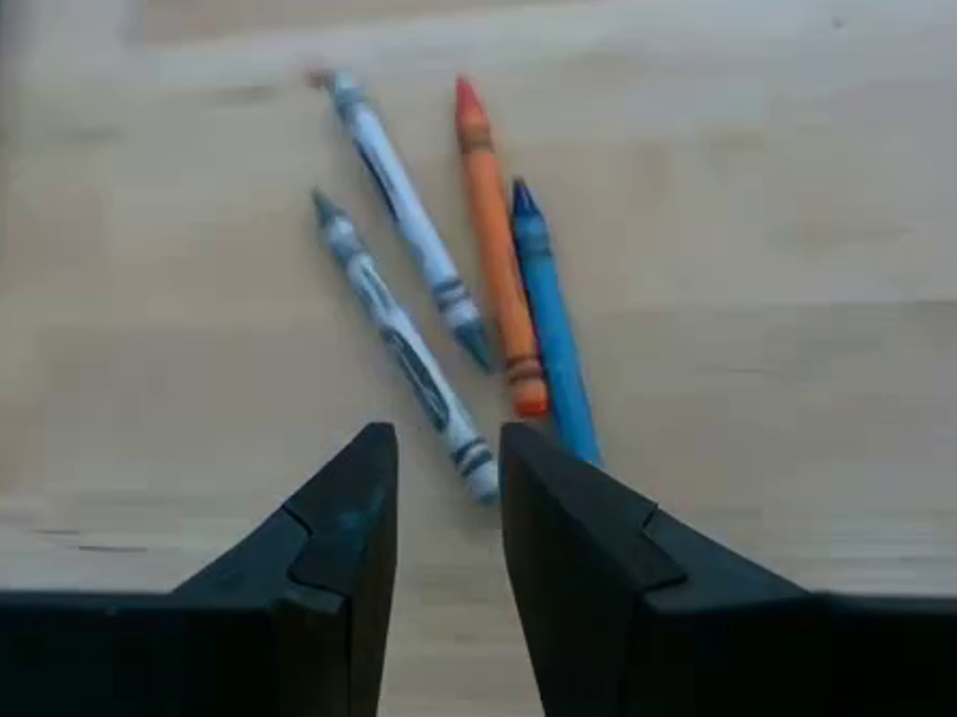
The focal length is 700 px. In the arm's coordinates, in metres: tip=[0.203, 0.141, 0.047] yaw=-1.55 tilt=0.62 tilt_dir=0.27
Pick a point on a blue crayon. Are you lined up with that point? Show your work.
Blue crayon: pixel (569, 406)
Spot straight below the gripper: (478, 478)
Offset right in the image ≈ 0.022 m
Offset up in the image ≈ 0.016 m
Image right, in the arm's axes = (cos(yaw), sin(yaw)) = (cos(-1.55), sin(-1.55)) = (0.021, -1.000)
Image up, in the arm's axes = (-sin(yaw), cos(yaw)) = (1.000, 0.021)
Move = offset right · image right + offset up · image up = 0.022 · (0.021, -1.000) + 0.016 · (1.000, 0.021) = (0.016, -0.022) m
New position = tip + move = (0.203, 0.141) + (0.016, -0.022) = (0.219, 0.119) m
Length of the move = √(0.016² + (-0.022)²) = 0.027 m
Lined up (within 0.02 m)? 0.027 ≥ 0.02, so no
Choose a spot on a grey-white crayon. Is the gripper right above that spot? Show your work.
Grey-white crayon: pixel (359, 120)
Spot straight below the gripper: (478, 478)
Offset right in the image ≈ -0.028 m
Offset up in the image ≈ 0.095 m
Image right, in the arm's axes = (cos(yaw), sin(yaw)) = (cos(-1.55), sin(-1.55)) = (0.021, -1.000)
Image up, in the arm's axes = (-sin(yaw), cos(yaw)) = (1.000, 0.021)
Move = offset right · image right + offset up · image up = -0.028 · (0.021, -1.000) + 0.095 · (1.000, 0.021) = (0.094, 0.030) m
New position = tip + move = (0.203, 0.141) + (0.094, 0.030) = (0.297, 0.171) m
Length of the move = √(0.094² + 0.030²) = 0.099 m
Lined up (within 0.02 m)? 0.099 ≥ 0.02, so no
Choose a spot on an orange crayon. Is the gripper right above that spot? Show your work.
Orange crayon: pixel (475, 126)
Spot straight below the gripper: (478, 478)
Offset right in the image ≈ 0.003 m
Offset up in the image ≈ 0.089 m
Image right, in the arm's axes = (cos(yaw), sin(yaw)) = (cos(-1.55), sin(-1.55)) = (0.021, -1.000)
Image up, in the arm's axes = (-sin(yaw), cos(yaw)) = (1.000, 0.021)
Move = offset right · image right + offset up · image up = 0.003 · (0.021, -1.000) + 0.089 · (1.000, 0.021) = (0.089, -0.001) m
New position = tip + move = (0.203, 0.141) + (0.089, -0.001) = (0.292, 0.140) m
Length of the move = √(0.089² + (-0.001)²) = 0.089 m
Lined up (within 0.02 m)? 0.089 ≥ 0.02, so no
